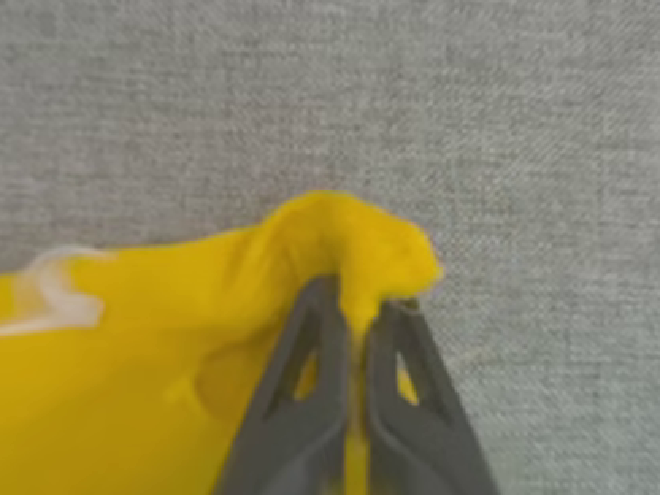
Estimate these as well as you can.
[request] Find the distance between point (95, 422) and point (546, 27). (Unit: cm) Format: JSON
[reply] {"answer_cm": 8.4}
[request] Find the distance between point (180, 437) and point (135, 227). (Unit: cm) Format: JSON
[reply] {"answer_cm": 2.8}
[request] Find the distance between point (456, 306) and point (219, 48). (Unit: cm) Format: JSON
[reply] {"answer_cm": 4.9}
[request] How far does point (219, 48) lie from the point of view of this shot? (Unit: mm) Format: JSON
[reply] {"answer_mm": 109}
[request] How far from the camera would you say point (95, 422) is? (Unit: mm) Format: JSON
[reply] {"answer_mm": 100}
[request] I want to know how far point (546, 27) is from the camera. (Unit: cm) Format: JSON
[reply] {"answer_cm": 11.5}
